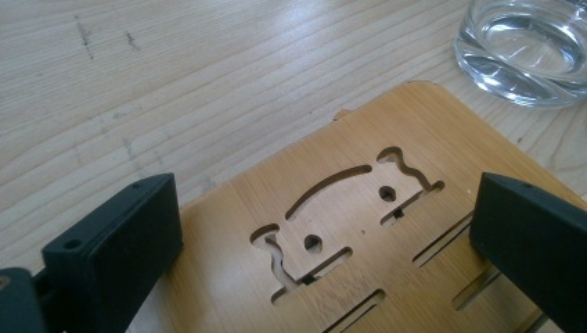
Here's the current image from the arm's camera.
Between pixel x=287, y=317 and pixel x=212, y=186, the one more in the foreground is pixel x=287, y=317.
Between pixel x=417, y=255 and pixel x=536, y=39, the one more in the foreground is pixel x=417, y=255.
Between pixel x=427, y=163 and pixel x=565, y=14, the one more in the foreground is pixel x=427, y=163.
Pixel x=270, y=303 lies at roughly 9 cm from the camera.
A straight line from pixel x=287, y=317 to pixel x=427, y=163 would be 7 cm long.
